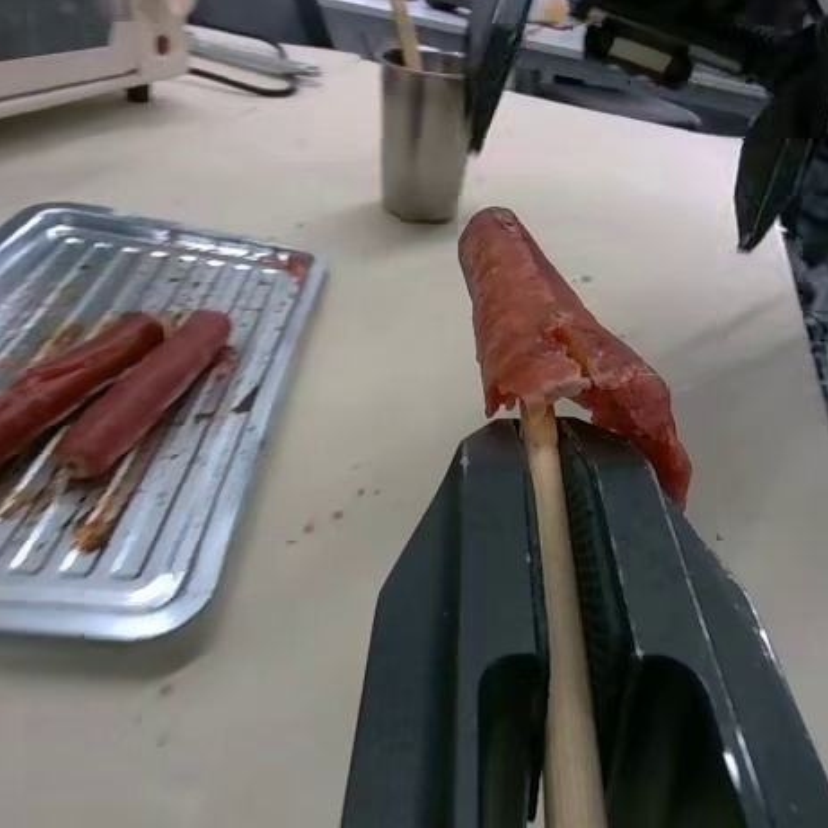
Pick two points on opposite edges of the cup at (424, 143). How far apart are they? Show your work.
True size ≈ 10.3 cm
Opposite edges: (424, 49), (424, 221)
Apparent size = 221 − 49 = 172 px
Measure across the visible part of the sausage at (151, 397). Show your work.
True size ≈ 1.7 cm
Opposite edges: (128, 374), (165, 411)
Apparent size = √((165 − 128)² + (411 − 374)²) = 52 px
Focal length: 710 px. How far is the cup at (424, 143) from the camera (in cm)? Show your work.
Distance from the camera = focal length × true size ÷ apparent size = 710 × 10.3 ÷ 172 = 42.5 cm
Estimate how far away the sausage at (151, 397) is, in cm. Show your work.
Distance from the camera = focal length × true size ÷ apparent size = 710 × 1.7 ÷ 52 = 23.2 cm
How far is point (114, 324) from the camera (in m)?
0.279
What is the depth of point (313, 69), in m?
0.680
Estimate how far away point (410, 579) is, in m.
0.067
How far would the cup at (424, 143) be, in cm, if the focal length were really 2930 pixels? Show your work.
Distance from the camera = focal length × true size ÷ apparent size = 2930 × 10.3 ÷ 172 = 175.5 cm
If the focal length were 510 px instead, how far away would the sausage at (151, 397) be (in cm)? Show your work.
Distance from the camera = focal length × true size ÷ apparent size = 510 × 1.7 ÷ 52 = 16.7 cm
